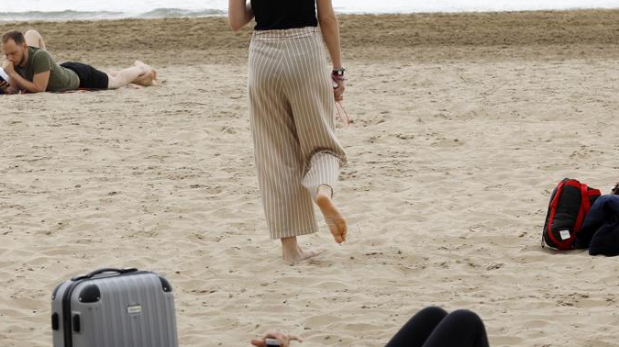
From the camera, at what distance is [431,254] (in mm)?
14168

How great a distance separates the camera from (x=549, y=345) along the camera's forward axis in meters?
11.2

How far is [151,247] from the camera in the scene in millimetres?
14621

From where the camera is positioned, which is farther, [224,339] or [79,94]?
[79,94]

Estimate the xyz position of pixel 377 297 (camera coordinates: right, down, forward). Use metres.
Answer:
(0.32, 0.59, 12.72)

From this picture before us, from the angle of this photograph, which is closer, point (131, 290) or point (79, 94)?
point (131, 290)

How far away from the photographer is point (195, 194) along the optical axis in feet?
56.3

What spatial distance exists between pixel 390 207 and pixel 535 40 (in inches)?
568

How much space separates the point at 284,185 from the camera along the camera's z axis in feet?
44.3

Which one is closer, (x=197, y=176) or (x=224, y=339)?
(x=224, y=339)

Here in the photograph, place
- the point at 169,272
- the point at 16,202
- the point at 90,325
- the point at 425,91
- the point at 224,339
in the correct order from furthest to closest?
the point at 425,91 → the point at 16,202 → the point at 169,272 → the point at 224,339 → the point at 90,325

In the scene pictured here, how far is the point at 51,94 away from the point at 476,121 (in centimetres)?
497

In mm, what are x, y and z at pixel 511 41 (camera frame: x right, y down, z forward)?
(2309, -1506, 30516)

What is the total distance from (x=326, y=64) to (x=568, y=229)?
1819mm

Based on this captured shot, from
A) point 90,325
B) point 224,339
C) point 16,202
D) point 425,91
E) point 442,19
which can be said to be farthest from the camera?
point 442,19

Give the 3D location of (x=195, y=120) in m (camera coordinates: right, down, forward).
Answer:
(-0.95, -0.44, 22.17)

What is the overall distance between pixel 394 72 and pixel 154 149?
7.04 meters

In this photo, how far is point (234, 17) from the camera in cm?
1294

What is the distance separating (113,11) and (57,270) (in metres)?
30.2

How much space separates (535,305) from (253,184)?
563 cm

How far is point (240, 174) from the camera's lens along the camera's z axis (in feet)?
60.0

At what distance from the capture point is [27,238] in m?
15.0

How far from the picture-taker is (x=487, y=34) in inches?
1254
